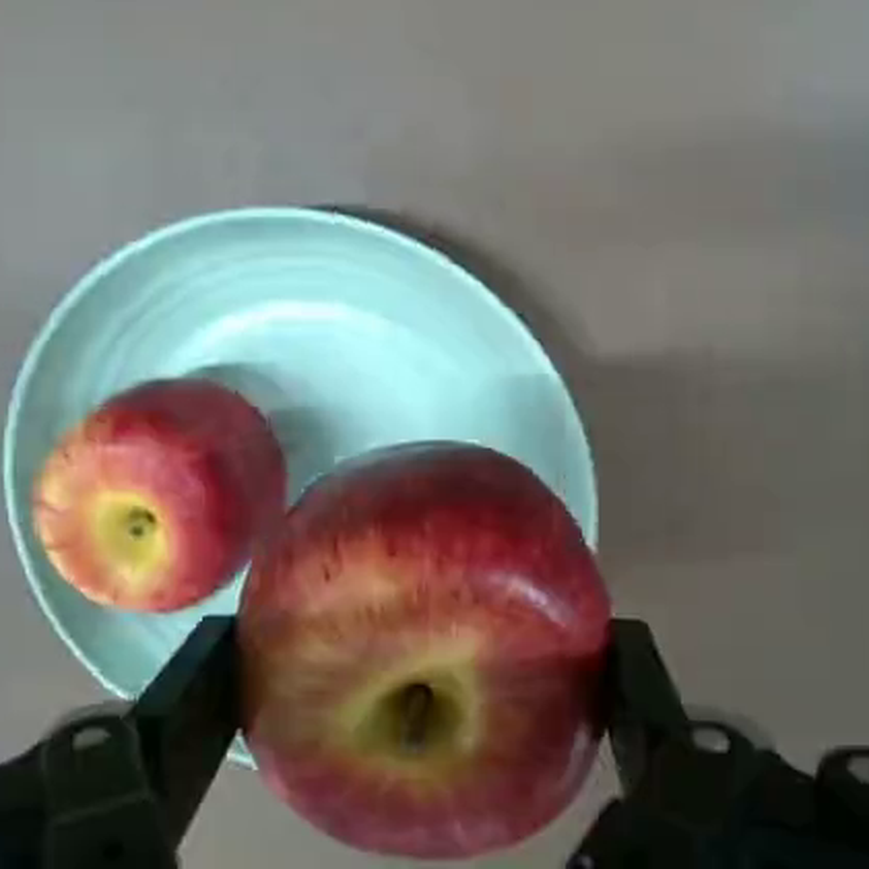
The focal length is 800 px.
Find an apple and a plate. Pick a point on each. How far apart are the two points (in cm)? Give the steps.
Apple: at (422, 616), depth ≈ 13.4 cm
Plate: at (368, 343), depth ≈ 26.4 cm
Difference in the image plane ≈ 5.8 cm
Depth difference = 26.4 − 13.4 = 13.0 cm
Straight-line distance = √(difference in the image plane² + depth difference²) = √(5.8² + 13.0²) = 14.2 cm
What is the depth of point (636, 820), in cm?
8.1
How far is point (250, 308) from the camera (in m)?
0.26
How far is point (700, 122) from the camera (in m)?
0.25
